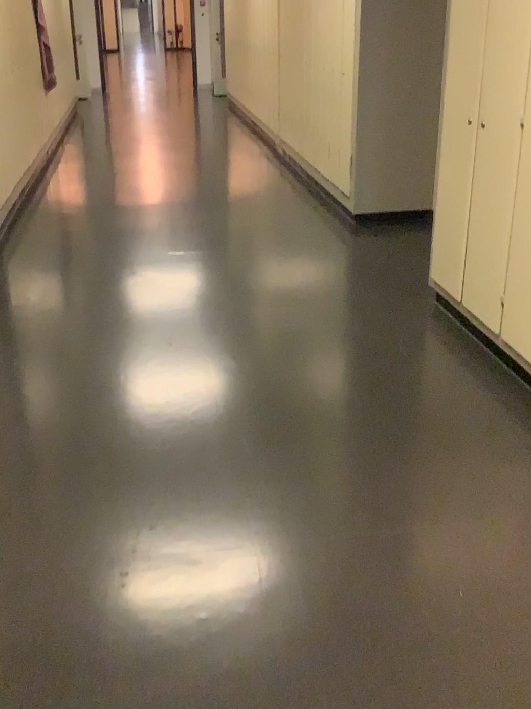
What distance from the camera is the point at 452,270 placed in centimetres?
365

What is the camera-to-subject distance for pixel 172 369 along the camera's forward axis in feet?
11.1

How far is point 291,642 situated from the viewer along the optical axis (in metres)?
1.93

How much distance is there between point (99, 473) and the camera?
8.63ft

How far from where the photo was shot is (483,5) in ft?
10.4

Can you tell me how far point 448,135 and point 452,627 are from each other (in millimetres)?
2241

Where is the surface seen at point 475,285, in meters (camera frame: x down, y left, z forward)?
(-0.29, -0.89, 3.50)

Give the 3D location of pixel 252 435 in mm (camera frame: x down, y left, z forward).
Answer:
(283, 45, 2863)

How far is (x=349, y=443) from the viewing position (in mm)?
2796

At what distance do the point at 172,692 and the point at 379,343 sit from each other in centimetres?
210

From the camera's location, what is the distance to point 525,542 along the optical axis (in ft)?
7.44

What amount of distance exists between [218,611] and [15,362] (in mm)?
1814

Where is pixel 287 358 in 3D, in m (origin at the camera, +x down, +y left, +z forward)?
(0.02, -0.09, 3.47)

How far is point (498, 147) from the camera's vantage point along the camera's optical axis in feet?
10.4

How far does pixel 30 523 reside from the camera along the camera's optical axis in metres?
2.37

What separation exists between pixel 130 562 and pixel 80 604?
0.20 metres

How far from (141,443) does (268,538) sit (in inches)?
27.8

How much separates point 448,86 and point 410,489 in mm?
1847
